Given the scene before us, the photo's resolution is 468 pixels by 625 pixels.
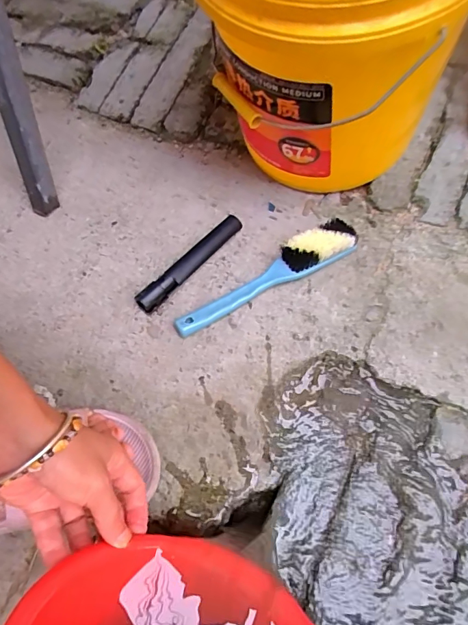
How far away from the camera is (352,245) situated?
0.495m

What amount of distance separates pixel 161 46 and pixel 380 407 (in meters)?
0.624

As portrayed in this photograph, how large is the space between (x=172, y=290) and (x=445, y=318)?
304 millimetres

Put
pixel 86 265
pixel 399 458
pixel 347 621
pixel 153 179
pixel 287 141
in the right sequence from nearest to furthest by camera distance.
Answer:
pixel 347 621 < pixel 399 458 < pixel 287 141 < pixel 86 265 < pixel 153 179

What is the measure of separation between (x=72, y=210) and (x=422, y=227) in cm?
44.8

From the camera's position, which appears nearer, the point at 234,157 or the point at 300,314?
the point at 300,314

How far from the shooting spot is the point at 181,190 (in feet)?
1.858

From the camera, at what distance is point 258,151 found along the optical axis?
520mm

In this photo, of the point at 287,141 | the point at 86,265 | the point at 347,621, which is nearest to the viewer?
the point at 347,621

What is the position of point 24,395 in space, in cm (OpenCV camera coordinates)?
(-12.8, 5.1, 25.8)

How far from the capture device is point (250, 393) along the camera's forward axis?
43.9 centimetres

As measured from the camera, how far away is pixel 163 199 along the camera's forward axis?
0.560 meters

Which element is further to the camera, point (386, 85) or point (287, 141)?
point (287, 141)

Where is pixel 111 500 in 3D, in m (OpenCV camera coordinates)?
(-0.083, 0.128, 0.287)

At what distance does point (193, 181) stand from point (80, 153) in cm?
18.0

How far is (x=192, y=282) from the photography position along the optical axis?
1.650 ft

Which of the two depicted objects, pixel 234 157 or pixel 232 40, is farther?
pixel 234 157

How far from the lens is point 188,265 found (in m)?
0.500

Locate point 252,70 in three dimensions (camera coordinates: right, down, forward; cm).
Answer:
(1.7, -22.9, 40.0)

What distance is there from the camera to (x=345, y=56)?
0.334m

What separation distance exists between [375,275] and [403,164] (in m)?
0.167

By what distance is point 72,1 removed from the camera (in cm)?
74.0

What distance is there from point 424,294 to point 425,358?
0.077 m
